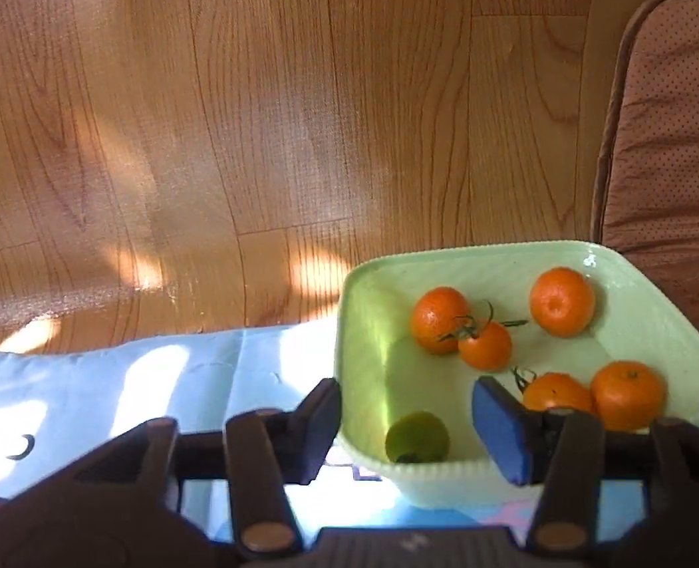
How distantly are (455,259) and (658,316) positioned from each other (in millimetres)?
130

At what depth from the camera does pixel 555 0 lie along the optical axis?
272mm

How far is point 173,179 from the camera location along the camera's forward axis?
0.342m

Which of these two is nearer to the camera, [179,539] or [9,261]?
[179,539]

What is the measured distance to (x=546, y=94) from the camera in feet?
1.057

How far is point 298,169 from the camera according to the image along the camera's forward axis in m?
0.346

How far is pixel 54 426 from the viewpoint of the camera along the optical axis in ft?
0.899

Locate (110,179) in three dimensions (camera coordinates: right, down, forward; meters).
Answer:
(-0.183, -0.077, 0.340)

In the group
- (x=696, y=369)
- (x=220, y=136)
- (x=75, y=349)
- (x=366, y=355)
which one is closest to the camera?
(x=696, y=369)

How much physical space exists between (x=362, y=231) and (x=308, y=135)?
0.285 feet

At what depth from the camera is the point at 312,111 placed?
318mm

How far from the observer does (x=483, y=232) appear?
37.6 cm

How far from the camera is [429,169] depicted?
0.352m

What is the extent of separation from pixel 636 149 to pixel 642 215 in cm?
5.9

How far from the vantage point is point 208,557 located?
56 mm

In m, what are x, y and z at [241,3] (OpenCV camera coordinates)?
(-0.073, -0.174, 0.271)

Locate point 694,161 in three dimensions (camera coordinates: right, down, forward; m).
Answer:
(0.282, -0.102, 0.330)

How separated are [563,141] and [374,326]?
0.205 metres

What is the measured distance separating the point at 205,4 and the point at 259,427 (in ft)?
0.918

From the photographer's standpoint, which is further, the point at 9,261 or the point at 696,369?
the point at 9,261

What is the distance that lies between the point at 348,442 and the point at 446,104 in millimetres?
243

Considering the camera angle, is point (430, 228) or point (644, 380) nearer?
point (644, 380)

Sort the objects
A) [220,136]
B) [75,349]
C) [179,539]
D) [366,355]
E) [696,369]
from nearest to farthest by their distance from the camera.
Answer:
[179,539]
[696,369]
[366,355]
[220,136]
[75,349]
